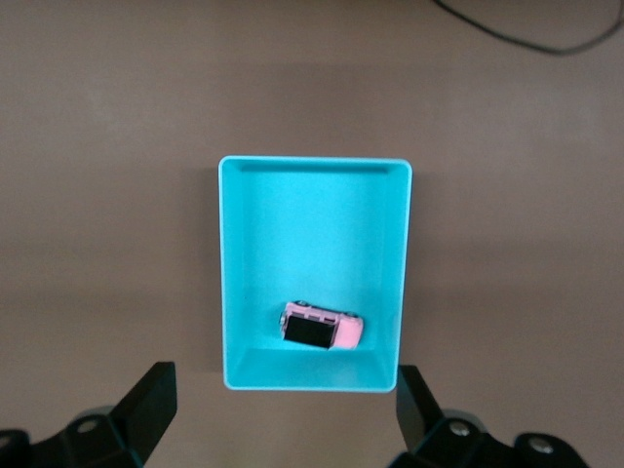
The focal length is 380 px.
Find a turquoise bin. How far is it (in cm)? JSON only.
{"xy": [315, 226], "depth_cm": 57.7}
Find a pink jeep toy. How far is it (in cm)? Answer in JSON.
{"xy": [306, 324], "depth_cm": 55.7}
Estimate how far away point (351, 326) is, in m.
0.576
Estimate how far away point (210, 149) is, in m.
0.558
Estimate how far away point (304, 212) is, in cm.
57.3
